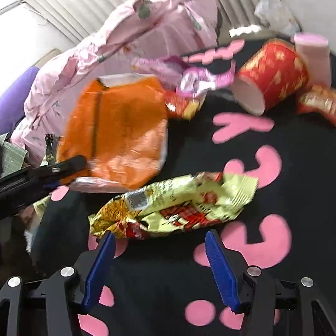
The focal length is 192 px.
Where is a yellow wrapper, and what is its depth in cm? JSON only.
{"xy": [175, 205], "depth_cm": 15.3}
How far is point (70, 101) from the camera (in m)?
0.798
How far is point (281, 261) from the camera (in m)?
0.106
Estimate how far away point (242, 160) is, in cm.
16.5
